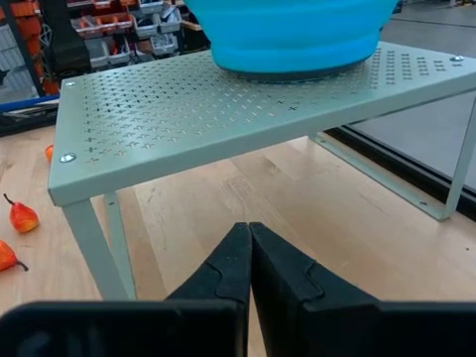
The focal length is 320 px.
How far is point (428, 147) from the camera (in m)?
2.065
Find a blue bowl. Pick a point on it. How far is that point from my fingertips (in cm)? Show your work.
Where the fingertips would meet: at (246, 235), depth ≈ 10.9 cm
Blue bowl: at (275, 36), depth ≈ 22.0 cm
Ahead = object depth − fingertip depth = 22.0 − 10.9 = 11.1 cm
Right of the fingertips ≈ 3.1 cm
Down from the fingertips ≈ -11.8 cm
Straight-line distance = √(ahead² + right² + down²) = √(11.1² + 3.1² + (-11.8)²) = 16.5 cm
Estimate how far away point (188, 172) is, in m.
0.448
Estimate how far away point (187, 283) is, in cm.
6.5
